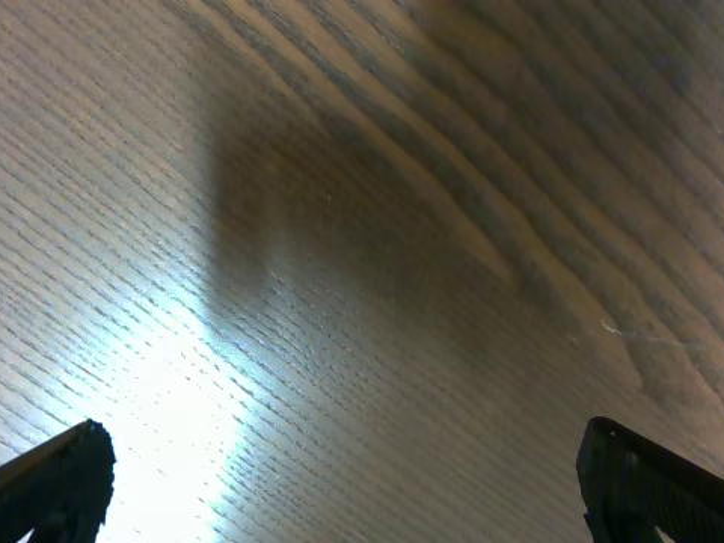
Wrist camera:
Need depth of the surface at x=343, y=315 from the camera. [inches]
6.3 inches or so.
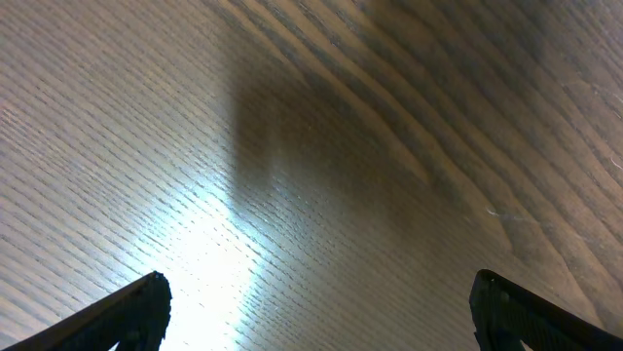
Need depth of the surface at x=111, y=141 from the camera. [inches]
5.8 inches or so.
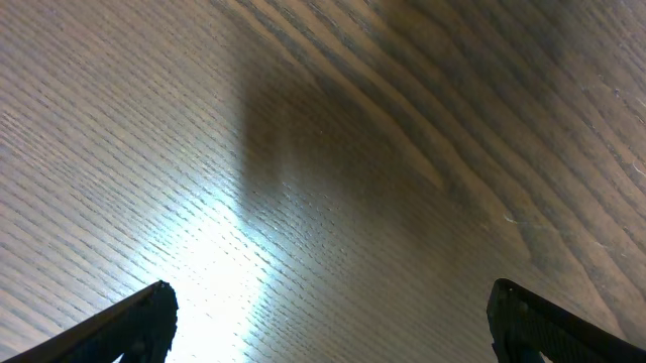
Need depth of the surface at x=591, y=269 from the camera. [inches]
6.9 inches or so.
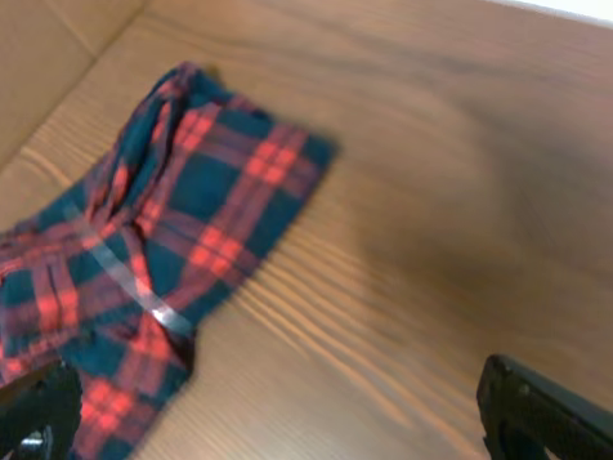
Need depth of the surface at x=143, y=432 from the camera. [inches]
11.2 inches or so.
